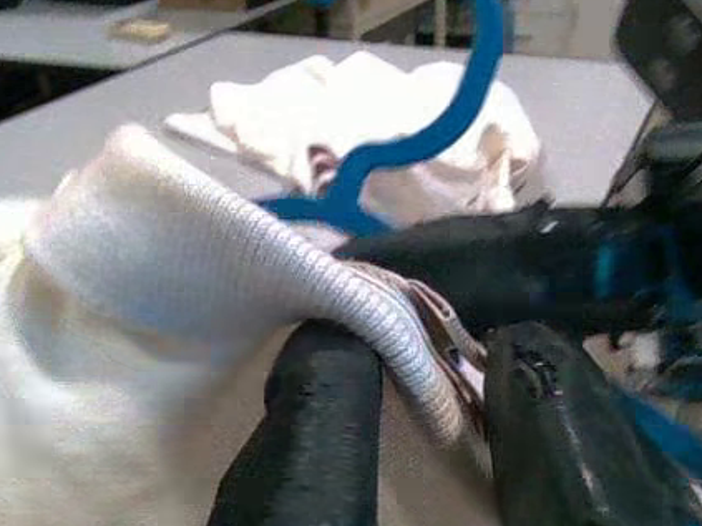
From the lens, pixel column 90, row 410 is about 11cm away.
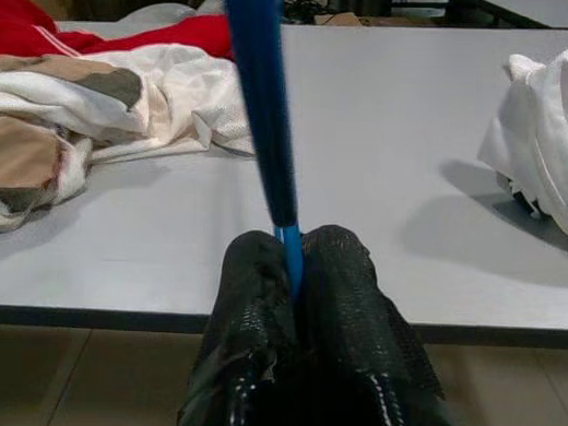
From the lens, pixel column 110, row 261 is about 25cm away.
